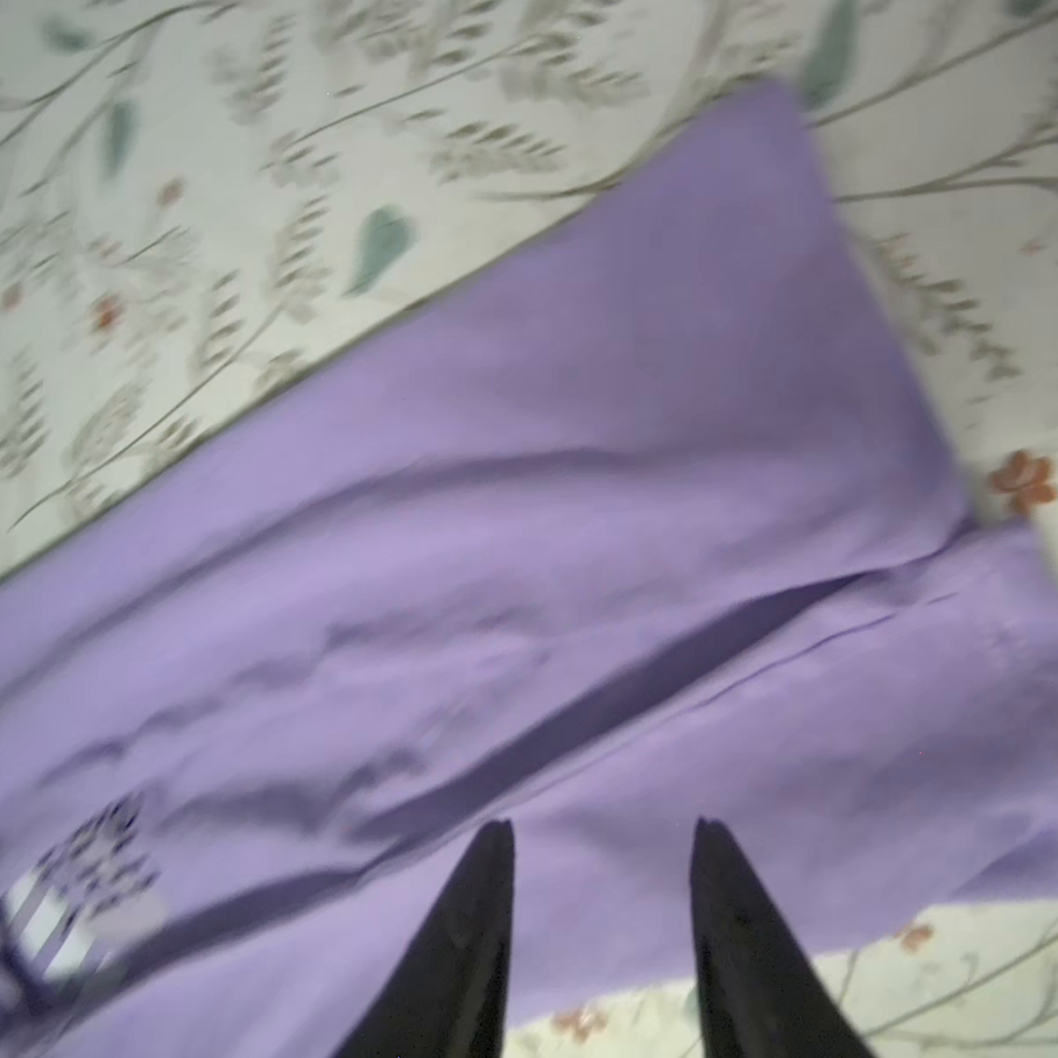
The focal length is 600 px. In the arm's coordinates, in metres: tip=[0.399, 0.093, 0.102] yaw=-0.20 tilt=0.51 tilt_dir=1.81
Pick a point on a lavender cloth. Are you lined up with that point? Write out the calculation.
Lavender cloth: at (584, 575)
Going straight down, the gripper lands at: (668, 686)
Error right in the image ≈ -0.027 m
Error up in the image ≈ 0.031 m
Image right, in the arm's axes = (cos(yaw), sin(yaw)) = (cos(-0.20), sin(-0.20)) = (0.980, -0.199)
Image up, in the arm's axes = (-sin(yaw), cos(yaw)) = (0.199, 0.980)
Move = error right × image right + error up × image up = -0.027 × (0.980, -0.199) + 0.031 × (0.199, 0.980) = (-0.020, 0.036) m
Target = tip + move = (0.399, 0.093) + (-0.020, 0.036) = (0.379, 0.129) m
Distance to move = √((-0.020)² + 0.036²) = 0.041 m
Lined up (within 0.02 m)? 0.041 ≥ 0.02, so no
